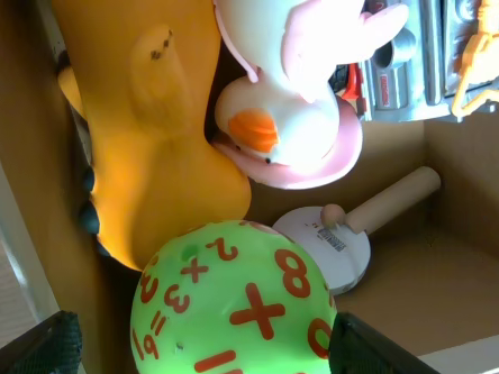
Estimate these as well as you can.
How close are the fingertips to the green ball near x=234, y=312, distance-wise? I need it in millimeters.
The green ball near x=234, y=312 is 12 mm away.
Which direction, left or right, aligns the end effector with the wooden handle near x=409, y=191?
The answer is right.
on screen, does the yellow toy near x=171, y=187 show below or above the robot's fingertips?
In the camera image, the yellow toy near x=171, y=187 is above the robot's fingertips.
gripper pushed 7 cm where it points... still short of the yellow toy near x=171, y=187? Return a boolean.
False
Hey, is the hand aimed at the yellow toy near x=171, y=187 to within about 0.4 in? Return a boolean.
False
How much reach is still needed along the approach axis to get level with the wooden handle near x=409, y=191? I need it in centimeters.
Roughly 10.1 cm ahead of the tips.
